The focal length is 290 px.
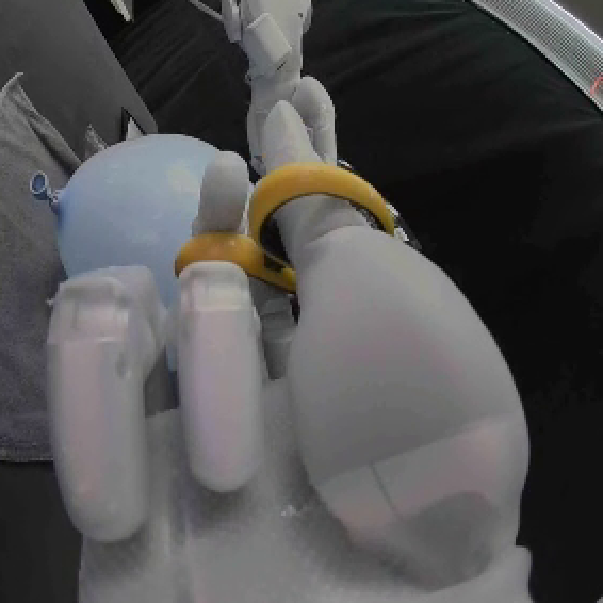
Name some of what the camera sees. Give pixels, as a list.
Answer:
- yellow handles (288,218)

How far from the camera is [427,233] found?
831 mm

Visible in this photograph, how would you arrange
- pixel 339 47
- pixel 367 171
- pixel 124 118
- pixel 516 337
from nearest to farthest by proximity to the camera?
1. pixel 124 118
2. pixel 516 337
3. pixel 367 171
4. pixel 339 47

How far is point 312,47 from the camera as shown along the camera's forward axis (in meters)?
1.16

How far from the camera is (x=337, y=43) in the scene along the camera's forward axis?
1139 mm

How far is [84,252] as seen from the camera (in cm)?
16.3

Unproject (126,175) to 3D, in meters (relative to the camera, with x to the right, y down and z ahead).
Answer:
(-0.123, -0.065, 0.172)

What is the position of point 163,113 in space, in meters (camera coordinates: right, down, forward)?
(-0.723, -0.730, 1.235)

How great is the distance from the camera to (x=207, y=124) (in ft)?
3.72

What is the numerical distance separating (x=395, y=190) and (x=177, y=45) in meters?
1.57

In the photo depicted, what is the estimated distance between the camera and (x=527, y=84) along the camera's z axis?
2.824 feet

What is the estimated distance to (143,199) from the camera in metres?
0.17

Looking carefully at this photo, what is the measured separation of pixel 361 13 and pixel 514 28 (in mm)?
839

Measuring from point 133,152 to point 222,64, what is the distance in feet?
4.63

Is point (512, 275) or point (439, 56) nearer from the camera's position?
point (512, 275)

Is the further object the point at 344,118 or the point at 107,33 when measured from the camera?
the point at 107,33

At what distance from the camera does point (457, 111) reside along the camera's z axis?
3.000ft

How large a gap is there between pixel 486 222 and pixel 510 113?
1.534 feet
